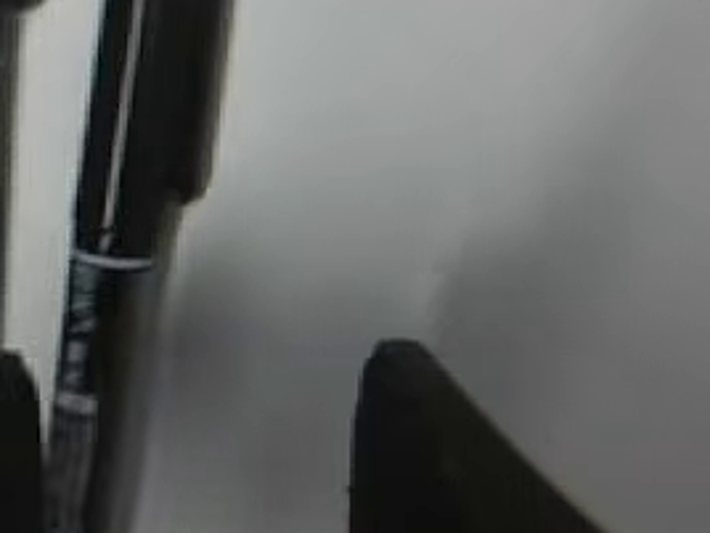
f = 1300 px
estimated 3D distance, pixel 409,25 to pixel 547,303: 4 centimeters.
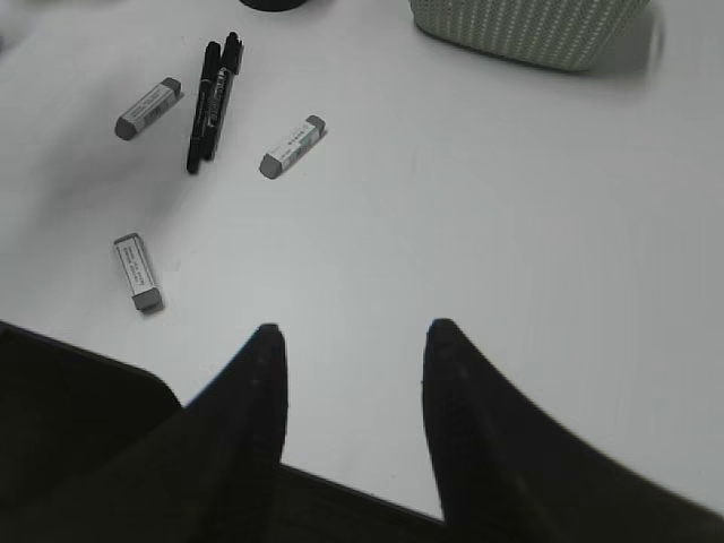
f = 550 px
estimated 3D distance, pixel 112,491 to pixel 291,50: 47 centimeters.
